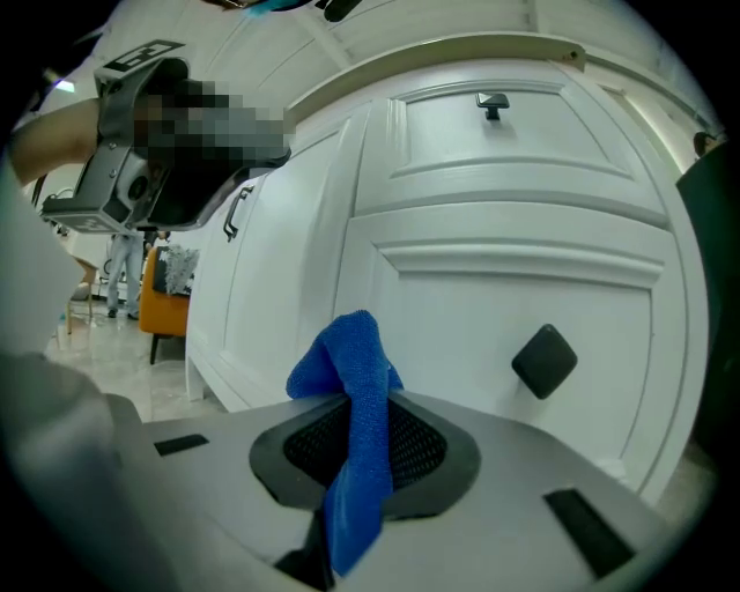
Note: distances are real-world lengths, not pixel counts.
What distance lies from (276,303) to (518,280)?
8.74 inches

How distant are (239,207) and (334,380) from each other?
447 millimetres

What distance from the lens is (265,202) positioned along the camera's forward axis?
0.256 metres

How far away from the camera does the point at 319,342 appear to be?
105mm

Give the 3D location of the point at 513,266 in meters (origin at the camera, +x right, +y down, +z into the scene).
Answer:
(0.086, -0.022, 0.087)

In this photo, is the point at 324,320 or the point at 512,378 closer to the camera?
the point at 512,378

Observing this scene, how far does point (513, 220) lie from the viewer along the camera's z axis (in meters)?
0.086

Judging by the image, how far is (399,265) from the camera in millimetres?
121

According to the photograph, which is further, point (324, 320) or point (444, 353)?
point (324, 320)

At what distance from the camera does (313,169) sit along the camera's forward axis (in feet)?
0.660

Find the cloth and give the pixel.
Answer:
(354, 383)

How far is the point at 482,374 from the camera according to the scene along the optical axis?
0.297 ft

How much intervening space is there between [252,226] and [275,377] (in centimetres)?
25.9

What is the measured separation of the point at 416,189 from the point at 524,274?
0.322ft

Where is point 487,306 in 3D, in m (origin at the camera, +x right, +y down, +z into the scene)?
(0.071, 0.003, 0.094)

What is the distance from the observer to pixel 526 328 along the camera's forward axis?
0.082 metres

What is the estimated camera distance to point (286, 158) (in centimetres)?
11.1

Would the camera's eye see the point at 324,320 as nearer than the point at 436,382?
No
